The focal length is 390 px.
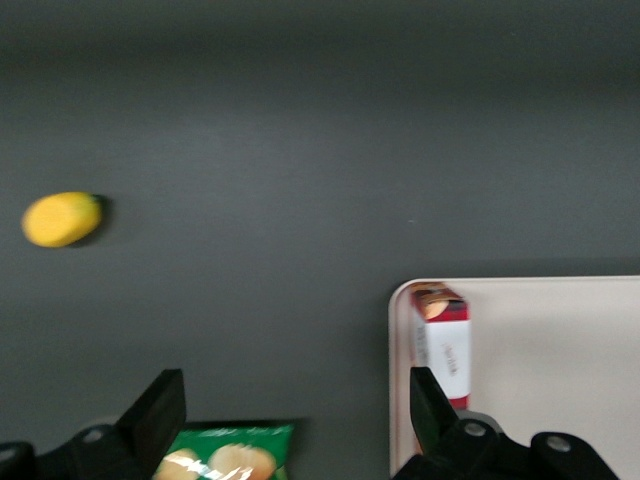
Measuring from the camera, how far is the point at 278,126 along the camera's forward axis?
43.4 cm

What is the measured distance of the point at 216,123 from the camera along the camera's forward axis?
439mm

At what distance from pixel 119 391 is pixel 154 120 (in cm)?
32.8

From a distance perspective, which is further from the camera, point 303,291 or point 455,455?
point 303,291

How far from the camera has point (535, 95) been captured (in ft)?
1.393

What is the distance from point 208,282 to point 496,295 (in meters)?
0.332

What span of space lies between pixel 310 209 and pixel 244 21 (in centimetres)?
22.6

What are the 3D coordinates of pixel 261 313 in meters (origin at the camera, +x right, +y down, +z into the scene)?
(-0.072, 0.080, 0.454)

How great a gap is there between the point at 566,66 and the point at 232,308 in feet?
1.524

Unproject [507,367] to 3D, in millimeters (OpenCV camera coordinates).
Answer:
(211, 140, 440)

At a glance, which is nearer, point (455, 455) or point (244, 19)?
point (455, 455)

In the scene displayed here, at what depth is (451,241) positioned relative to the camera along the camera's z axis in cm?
43.7

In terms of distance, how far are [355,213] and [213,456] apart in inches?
12.74

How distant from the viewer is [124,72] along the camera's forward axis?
0.441 metres

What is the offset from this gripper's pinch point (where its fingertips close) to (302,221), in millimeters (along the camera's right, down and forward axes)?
(-11, -79, 279)

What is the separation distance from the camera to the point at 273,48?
0.432m

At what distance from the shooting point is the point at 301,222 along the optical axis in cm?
44.3

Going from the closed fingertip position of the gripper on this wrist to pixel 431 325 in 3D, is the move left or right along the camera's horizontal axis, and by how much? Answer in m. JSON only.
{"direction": "right", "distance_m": 0.119}

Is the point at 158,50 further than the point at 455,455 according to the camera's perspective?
Yes

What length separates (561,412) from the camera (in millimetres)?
444

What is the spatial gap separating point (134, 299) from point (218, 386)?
0.473 ft

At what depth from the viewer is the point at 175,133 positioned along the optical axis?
44.3 centimetres

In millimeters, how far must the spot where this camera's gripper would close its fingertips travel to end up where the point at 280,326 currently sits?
296

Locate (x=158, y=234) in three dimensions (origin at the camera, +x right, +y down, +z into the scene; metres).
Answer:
(-0.192, -0.013, 0.451)

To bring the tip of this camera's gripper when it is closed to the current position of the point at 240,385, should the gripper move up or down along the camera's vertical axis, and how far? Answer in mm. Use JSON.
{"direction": "down", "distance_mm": 115}
